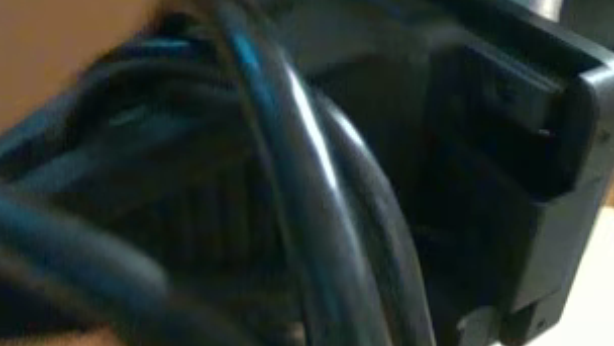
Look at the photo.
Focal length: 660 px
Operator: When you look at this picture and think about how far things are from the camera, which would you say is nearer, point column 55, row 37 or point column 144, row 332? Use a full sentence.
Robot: For point column 55, row 37 versus point column 144, row 332, closer to the camera is point column 144, row 332.
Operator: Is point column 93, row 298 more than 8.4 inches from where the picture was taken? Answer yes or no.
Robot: no
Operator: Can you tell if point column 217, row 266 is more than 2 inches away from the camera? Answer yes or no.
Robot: yes
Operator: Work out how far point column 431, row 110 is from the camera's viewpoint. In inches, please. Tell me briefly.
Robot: Point column 431, row 110 sits 4.6 inches from the camera.
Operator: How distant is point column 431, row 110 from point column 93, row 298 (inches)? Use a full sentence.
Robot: The 3D distance between point column 93, row 298 and point column 431, row 110 comes to 2.5 inches.
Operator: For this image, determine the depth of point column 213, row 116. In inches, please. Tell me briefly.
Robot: The depth of point column 213, row 116 is 4.2 inches.
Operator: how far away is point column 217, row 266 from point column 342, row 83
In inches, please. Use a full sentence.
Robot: The distance from point column 342, row 83 to point column 217, row 266 is 1.6 inches.
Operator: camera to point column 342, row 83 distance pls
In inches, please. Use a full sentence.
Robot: In camera coordinates, point column 342, row 83 has a depth of 4.3 inches.
